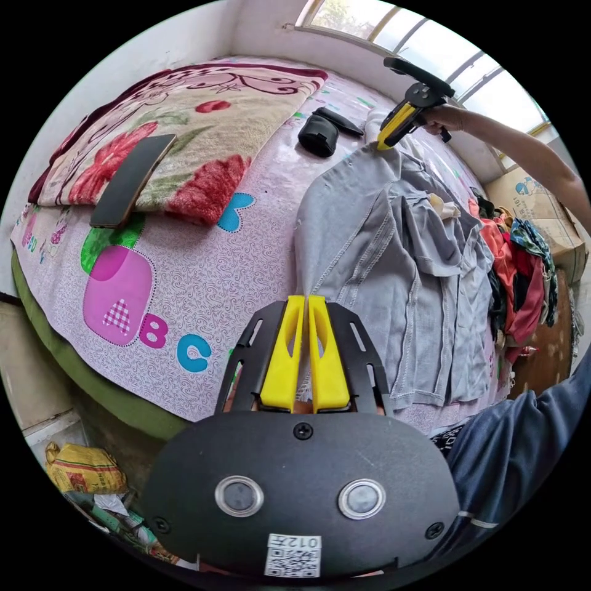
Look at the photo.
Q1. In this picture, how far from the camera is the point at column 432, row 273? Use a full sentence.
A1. From the look of it, the point at column 432, row 273 is 0.262 m from the camera.

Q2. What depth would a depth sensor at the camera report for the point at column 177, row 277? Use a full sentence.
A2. The estimated depth of the point at column 177, row 277 from the camera is 0.176 m.

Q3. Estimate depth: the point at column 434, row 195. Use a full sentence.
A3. The range from the camera to the point at column 434, row 195 is 0.285 m.

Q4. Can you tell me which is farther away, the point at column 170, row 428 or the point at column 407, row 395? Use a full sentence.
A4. Of the two, the point at column 170, row 428 and the point at column 407, row 395, the farther is the point at column 407, row 395.

